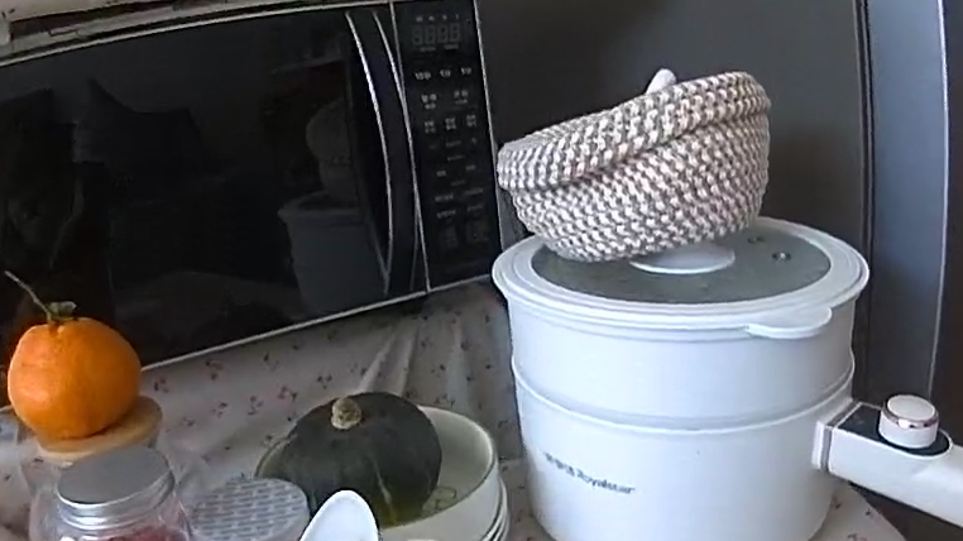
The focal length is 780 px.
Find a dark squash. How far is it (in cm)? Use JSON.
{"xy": [372, 448], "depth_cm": 44.9}
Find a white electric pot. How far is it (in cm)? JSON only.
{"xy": [688, 407], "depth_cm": 38.0}
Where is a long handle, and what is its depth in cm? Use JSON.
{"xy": [891, 453], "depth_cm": 34.7}
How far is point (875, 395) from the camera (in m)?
0.528
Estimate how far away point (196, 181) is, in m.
0.532
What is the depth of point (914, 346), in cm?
48.5
